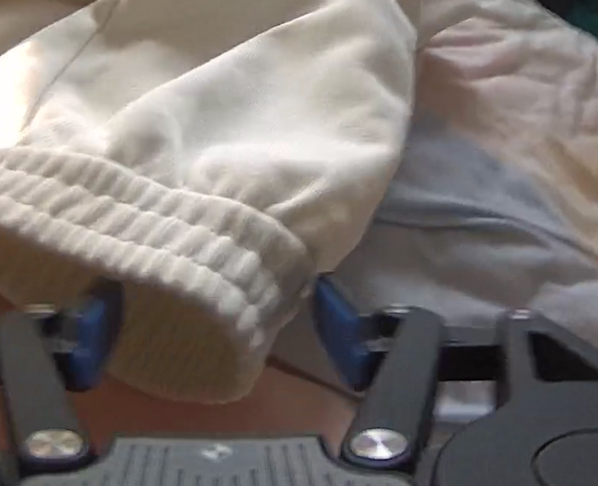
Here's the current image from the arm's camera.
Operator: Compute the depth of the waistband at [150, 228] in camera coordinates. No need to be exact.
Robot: 13 cm
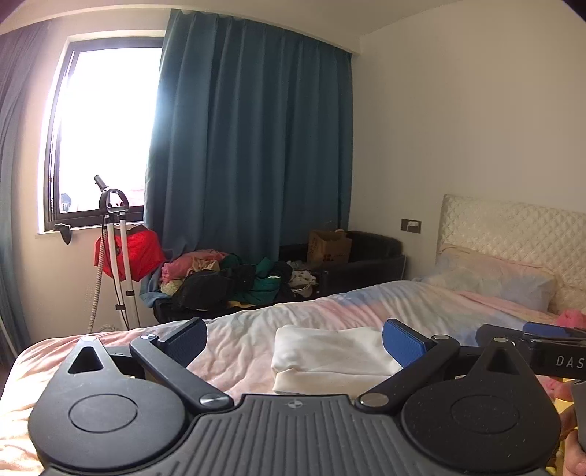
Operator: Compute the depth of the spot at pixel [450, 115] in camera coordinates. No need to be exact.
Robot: 134 cm
